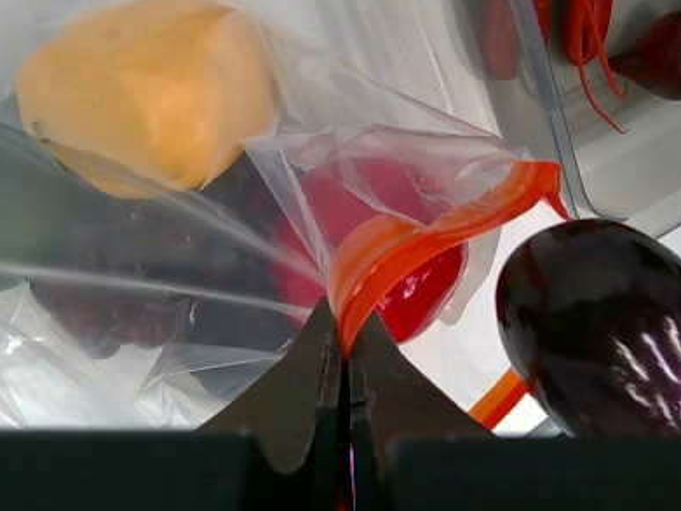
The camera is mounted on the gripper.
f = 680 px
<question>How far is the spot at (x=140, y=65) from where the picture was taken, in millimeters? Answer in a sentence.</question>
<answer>Relative to the camera, the spot at (x=140, y=65) sits at a depth of 247 millimeters.</answer>
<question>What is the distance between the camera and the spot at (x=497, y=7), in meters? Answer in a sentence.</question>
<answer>From the lens, the spot at (x=497, y=7) is about 0.379 meters away.</answer>
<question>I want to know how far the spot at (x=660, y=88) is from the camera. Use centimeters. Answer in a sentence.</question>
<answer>The spot at (x=660, y=88) appears at a camera distance of 41.2 centimeters.</answer>
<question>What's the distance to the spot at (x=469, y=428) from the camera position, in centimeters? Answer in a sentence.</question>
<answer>The spot at (x=469, y=428) appears at a camera distance of 8.1 centimeters.</answer>
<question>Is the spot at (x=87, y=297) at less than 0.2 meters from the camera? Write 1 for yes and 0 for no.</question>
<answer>0</answer>
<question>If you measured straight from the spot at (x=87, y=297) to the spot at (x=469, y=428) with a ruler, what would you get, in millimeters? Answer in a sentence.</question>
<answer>The direct distance between the spot at (x=87, y=297) and the spot at (x=469, y=428) works out to 263 millimeters.</answer>
